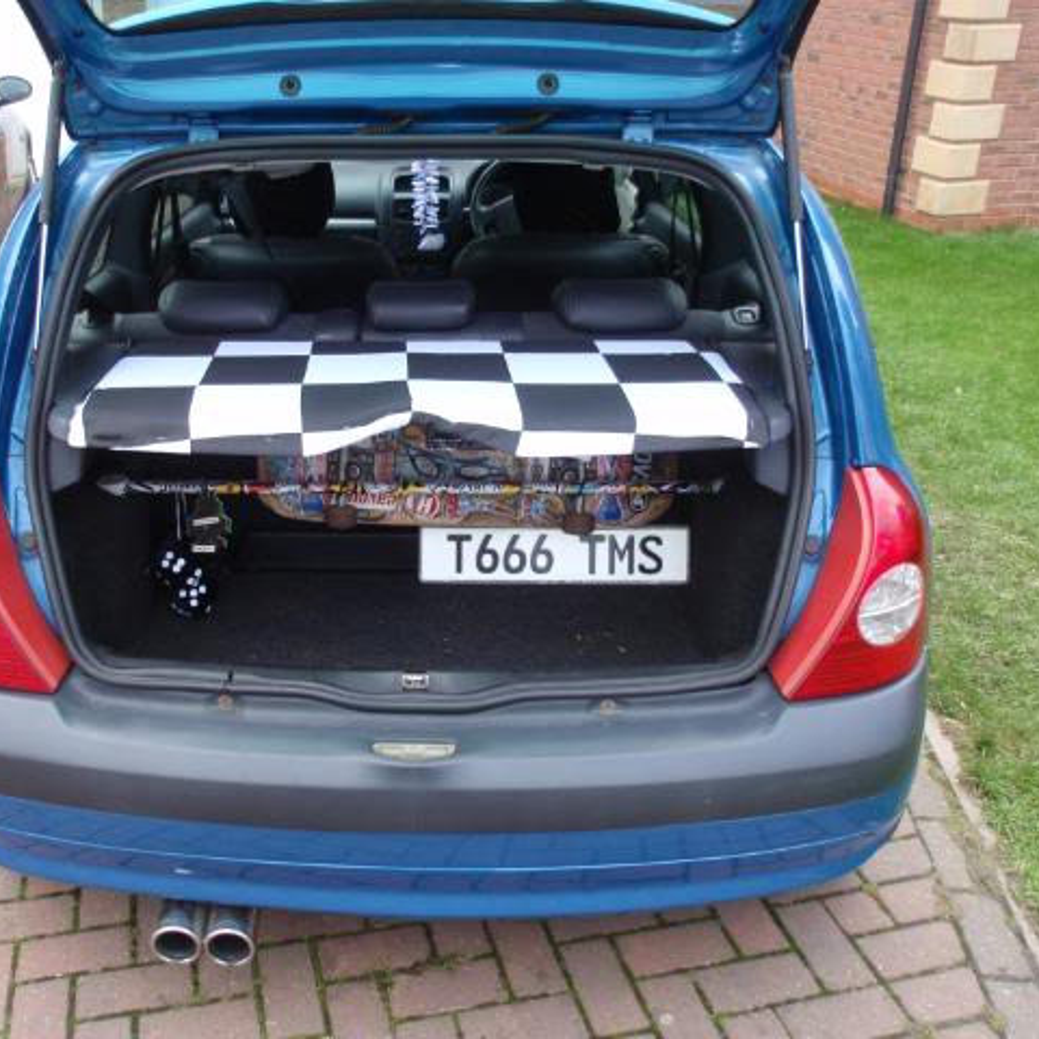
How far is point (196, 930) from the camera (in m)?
1.762
